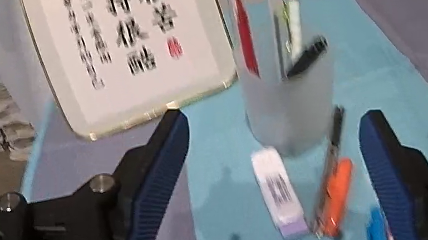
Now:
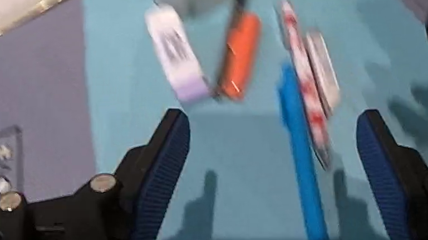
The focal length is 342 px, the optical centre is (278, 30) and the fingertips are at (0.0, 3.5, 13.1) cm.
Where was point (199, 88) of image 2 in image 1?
[300, 227]
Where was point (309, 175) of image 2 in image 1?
out of view
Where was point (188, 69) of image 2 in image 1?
[292, 210]
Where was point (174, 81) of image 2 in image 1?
[278, 220]
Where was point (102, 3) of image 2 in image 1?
[200, 126]
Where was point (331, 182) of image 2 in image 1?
out of view
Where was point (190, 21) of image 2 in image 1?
[290, 162]
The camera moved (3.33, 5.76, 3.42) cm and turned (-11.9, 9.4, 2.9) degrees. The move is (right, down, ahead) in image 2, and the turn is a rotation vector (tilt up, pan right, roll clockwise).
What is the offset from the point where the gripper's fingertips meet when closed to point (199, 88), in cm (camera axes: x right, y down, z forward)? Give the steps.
Match in image 1: (300, 227)
Lens distortion: too large to triangulate
Estimated depth ≈ 20.5 cm
Right of the camera ≈ -4.9 cm
Down from the camera ≈ 3.6 cm
From the fingertips = (right, down, depth) - fingertips = (-4.9, 3.6, 20.5) - (0.0, 3.5, 13.1) = (-4.9, 0.1, 7.4) cm
Between the fingers? no
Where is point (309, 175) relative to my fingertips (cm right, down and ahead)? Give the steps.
Match in image 1: out of view, so can't triangulate
Estimated depth ≈ 16.9 cm
Right of the camera ≈ 1.6 cm
Down from the camera ≈ 7.7 cm
From the fingertips = (right, down, depth) - fingertips = (1.6, 7.7, 16.9) - (0.0, 3.5, 13.1) = (1.6, 4.2, 3.8) cm
Between the fingers? no
